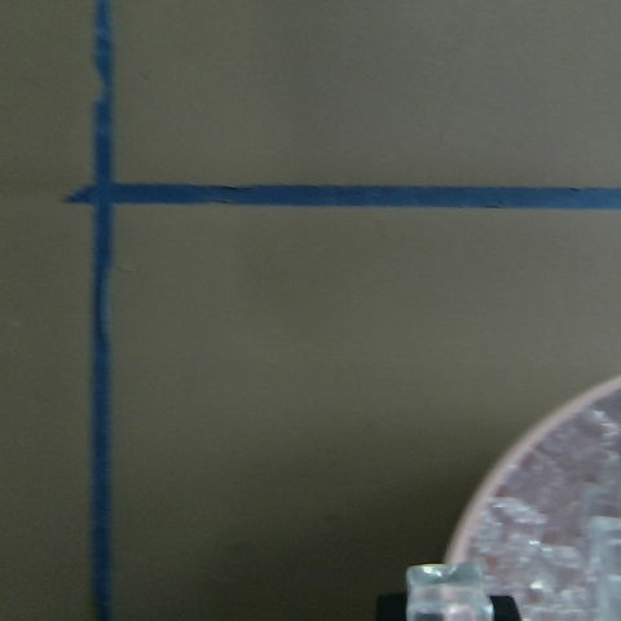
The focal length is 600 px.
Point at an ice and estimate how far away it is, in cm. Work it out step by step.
Pixel: (443, 591)
Opposite edges: (408, 591), (485, 591)
Span in pixels = 485 - 408 = 77 px
Actual span ≈ 1.9 cm
Depth = focal length × actual span / span in pixels = 600 × 1.9 / 77 = 14.8 cm
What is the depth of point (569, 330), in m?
0.282
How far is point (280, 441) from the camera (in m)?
0.290
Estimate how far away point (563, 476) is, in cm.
22.9
